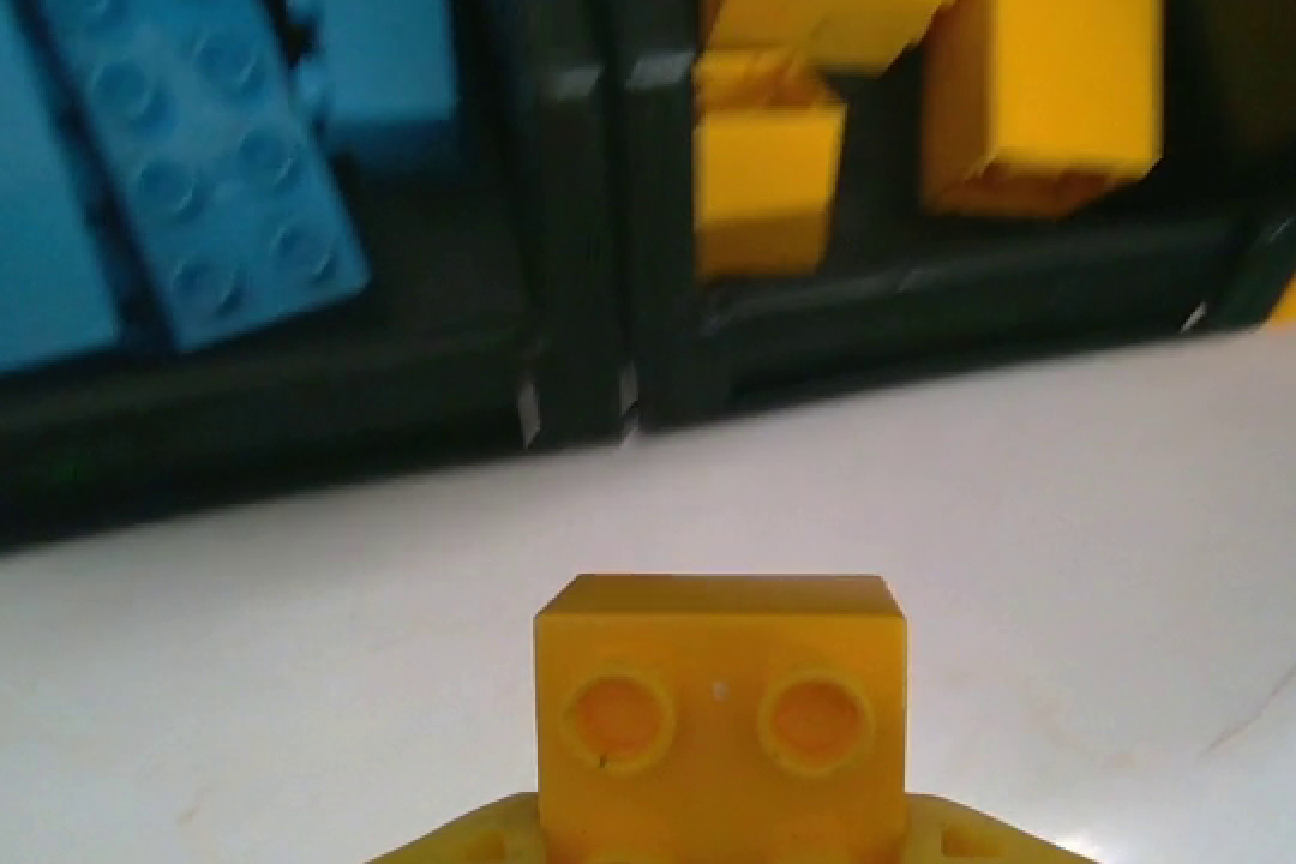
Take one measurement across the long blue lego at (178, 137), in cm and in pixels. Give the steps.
Physical span ≈ 3.0 cm
Edge pixels: (107, 166), (290, 93)
Apparent span = √((290 − 107)² + (166 − 93)²) = 197 px
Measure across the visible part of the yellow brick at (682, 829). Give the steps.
Physical span ≈ 2.9 cm
Edge pixels: (543, 829), (901, 829)
Apparent span = 901 − 543 = 358 px
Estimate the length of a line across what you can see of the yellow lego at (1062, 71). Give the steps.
Physical span ≈ 4.2 cm
Edge pixels: (928, 70), (1160, 73)
Apparent span = √((1160 − 928)² + (73 − 70)²) = 232 px
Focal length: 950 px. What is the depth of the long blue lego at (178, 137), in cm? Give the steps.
Distance = focal length × physical span ÷ apparent span = 950 × 3.0 ÷ 197 = 14.5 cm
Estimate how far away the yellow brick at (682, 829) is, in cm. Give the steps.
Distance = focal length × physical span ÷ apparent span = 950 × 2.9 ÷ 358 = 7.7 cm
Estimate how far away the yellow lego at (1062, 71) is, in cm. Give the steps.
Distance = focal length × physical span ÷ apparent span = 950 × 4.2 ÷ 232 = 17.2 cm
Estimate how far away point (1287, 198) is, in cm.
15.3
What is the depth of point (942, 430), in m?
0.197
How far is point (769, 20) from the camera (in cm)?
16.8
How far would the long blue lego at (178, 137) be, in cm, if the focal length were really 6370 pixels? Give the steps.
Distance = focal length × physical span ÷ apparent span = 6370 × 3.0 ÷ 197 = 97.0 cm
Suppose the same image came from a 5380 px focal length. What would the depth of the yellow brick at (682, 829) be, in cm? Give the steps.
Distance = focal length × physical span ÷ apparent span = 5380 × 2.9 ÷ 358 = 43.6 cm
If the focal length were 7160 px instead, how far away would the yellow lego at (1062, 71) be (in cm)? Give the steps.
Distance = focal length × physical span ÷ apparent span = 7160 × 4.2 ÷ 232 = 129.6 cm
